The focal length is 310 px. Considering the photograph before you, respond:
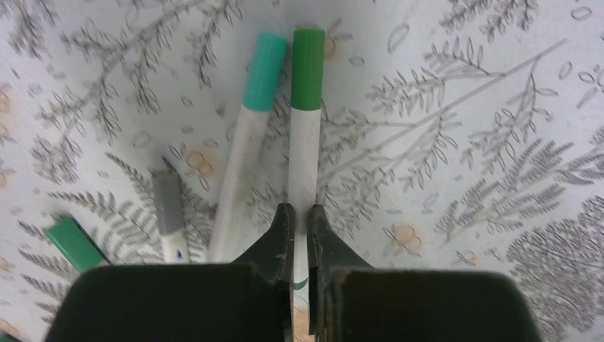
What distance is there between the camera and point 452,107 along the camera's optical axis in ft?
0.435

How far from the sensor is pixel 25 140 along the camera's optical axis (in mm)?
149

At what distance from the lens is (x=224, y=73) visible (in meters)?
0.133

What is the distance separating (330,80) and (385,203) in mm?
65

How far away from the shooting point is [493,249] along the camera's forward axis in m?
0.157

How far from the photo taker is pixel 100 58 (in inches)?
5.23

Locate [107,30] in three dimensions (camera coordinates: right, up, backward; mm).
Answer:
(-83, 61, -128)

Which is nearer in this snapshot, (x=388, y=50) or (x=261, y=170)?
(x=388, y=50)

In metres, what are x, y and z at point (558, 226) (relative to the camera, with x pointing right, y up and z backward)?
(0.125, -0.026, -0.150)

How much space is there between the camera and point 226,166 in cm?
14.8

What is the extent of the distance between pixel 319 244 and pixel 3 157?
169mm

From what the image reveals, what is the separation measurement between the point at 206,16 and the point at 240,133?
0.049 meters

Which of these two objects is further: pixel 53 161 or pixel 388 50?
pixel 53 161

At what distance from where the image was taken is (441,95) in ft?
0.430

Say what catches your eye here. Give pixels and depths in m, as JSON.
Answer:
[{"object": "teal cap", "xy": [265, 71], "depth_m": 0.124}, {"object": "grey cap", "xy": [167, 203], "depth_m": 0.147}]

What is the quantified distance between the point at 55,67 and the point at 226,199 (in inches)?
3.74

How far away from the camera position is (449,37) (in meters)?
0.123

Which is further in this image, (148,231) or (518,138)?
(148,231)
